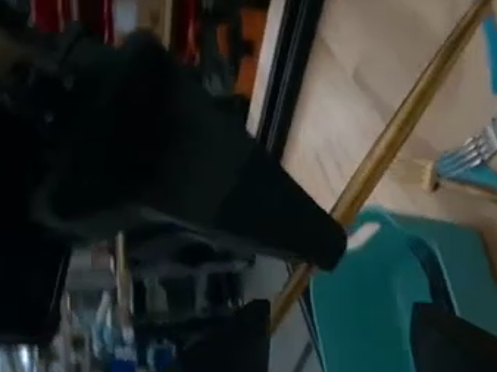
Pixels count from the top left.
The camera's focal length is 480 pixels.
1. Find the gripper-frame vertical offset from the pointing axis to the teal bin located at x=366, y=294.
0.133 meters down.
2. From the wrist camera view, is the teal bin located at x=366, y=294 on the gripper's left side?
No.
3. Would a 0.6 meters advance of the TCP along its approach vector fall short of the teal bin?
No.
